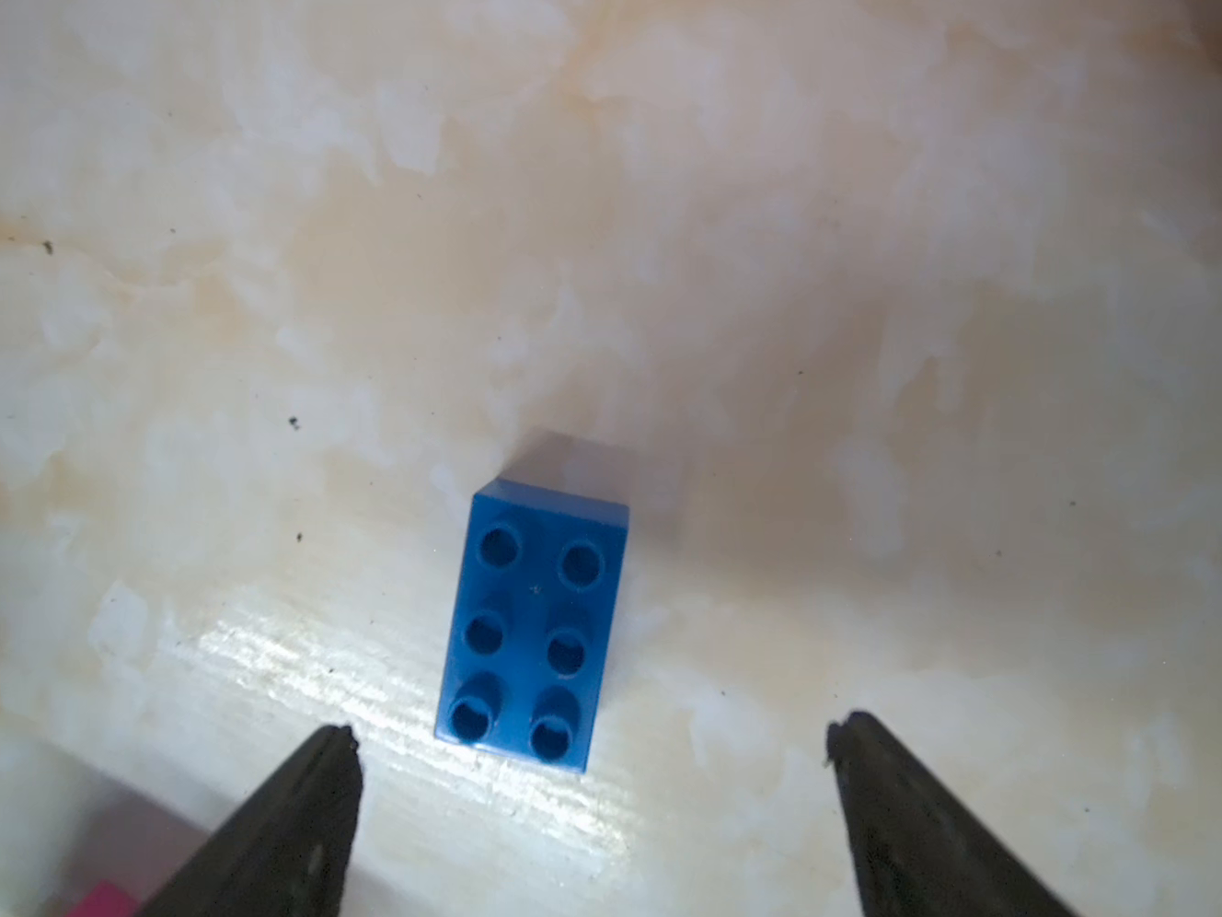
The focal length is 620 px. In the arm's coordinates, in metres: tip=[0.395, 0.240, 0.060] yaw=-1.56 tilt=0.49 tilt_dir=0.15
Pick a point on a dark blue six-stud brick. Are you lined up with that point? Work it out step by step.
Dark blue six-stud brick: pixel (528, 645)
Where the gripper would land: (612, 677)
Error right in the image ≈ -0.018 m
Error up in the image ≈ 0.005 m
Image right, in the arm's axes = (cos(yaw), sin(yaw)) = (cos(-1.56), sin(-1.56)) = (0.011, -1.000)
Image up, in the arm's axes = (-sin(yaw), cos(yaw)) = (1.000, 0.011)
Move = error right × image right + error up × image up = -0.018 × (0.011, -1.000) + 0.005 × (1.000, 0.011) = (0.005, 0.018) m
Target = tip + move = (0.395, 0.240) + (0.005, 0.018) = (0.400, 0.258) m
Distance to move = √(0.005² + 0.018²) = 0.019 m
Lined up (within 0.02 m)? 0.019 < 0.02, so yes
